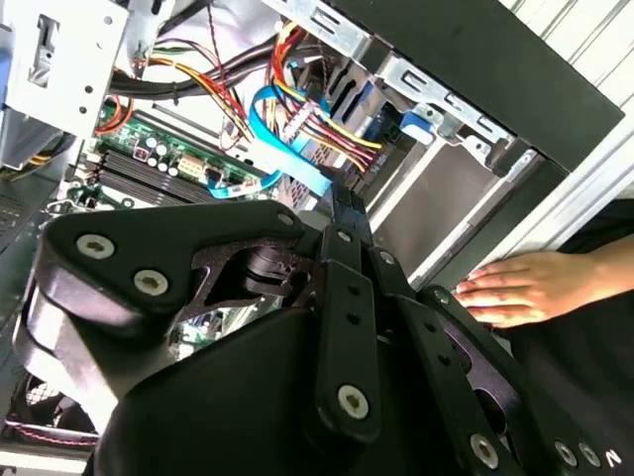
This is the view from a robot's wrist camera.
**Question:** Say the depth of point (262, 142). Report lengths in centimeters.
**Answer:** ~15.6 cm

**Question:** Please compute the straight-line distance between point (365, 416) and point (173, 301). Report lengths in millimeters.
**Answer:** ~38 mm

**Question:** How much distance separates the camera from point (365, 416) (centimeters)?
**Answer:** ~6.3 cm

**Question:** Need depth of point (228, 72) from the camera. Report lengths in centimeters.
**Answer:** ~26.5 cm

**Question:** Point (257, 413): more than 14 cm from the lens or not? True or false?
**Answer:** False

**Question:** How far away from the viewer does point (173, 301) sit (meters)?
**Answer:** ~0.070 m

